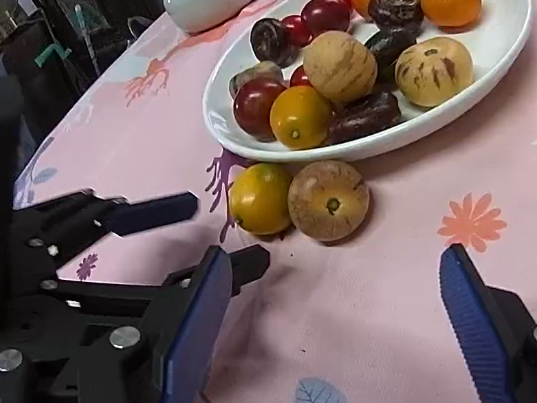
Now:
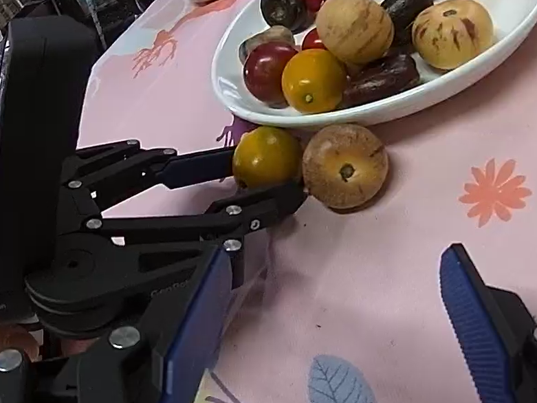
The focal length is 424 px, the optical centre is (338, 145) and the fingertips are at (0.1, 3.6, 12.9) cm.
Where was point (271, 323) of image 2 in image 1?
[256, 351]
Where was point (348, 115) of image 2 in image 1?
[332, 151]
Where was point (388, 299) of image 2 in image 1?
[370, 324]
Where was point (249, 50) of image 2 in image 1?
[239, 85]
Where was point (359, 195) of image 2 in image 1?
[346, 227]
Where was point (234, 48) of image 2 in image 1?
[225, 81]
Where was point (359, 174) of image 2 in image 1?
[345, 207]
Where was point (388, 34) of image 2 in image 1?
[371, 73]
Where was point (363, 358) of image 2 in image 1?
[345, 380]
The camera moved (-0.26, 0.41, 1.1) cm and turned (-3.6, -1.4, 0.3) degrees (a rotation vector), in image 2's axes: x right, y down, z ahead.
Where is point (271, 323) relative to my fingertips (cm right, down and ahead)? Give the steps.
In image 1: (256, 351)
Lens distortion: too large to triangulate
Estimated depth ≈ 18.4 cm
Right of the camera ≈ -3.1 cm
Down from the camera ≈ 8.3 cm
Offset = (right, down, depth) - fingertips = (-3.1, 8.3, 18.4) - (0.1, 3.6, 12.9) = (-3.2, 4.7, 5.5) cm
Is that point where the fingertips would close? no
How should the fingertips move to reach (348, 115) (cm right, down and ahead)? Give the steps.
In image 1: (332, 151)
Lens distortion: small
Corrected for the turn = (332, 151) rotated by (3.6, 1.4, -0.3) degrees = (342, 124)
Parallax in y = 124 - 115 = 9 px, too small to triangulate
Estimated depth ≈ 20.2 cm
Right of the camera = (x - centre x) × depth / focal length = (348 - 338) × 20.2 / 424 = 0.5 cm
Down from the camera = (y - centre y) × depth / focal length = (115 - 145) × 20.2 / 424 = -1.4 cm
Offset = (right, down, depth) - fingertips = (0.5, -1.4, 20.2) - (0.1, 3.6, 12.9) = (0.4, -5.0, 7.3) cm
Is that point where the fingertips would close? no
